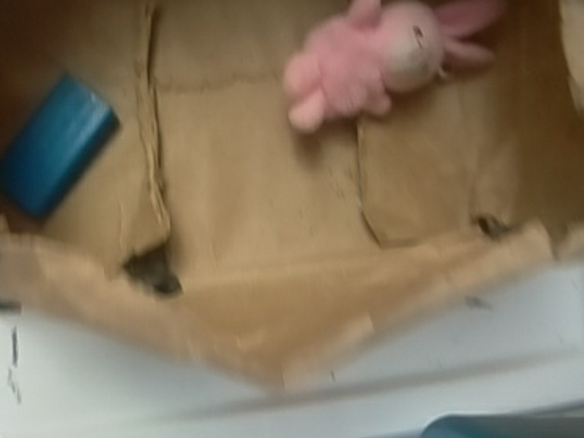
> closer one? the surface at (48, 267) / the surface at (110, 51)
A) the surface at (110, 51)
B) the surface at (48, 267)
B
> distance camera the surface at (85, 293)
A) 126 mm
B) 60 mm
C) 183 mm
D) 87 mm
A
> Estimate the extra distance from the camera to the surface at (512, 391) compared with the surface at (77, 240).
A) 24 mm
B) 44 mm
B
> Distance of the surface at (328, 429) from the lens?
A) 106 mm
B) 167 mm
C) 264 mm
C
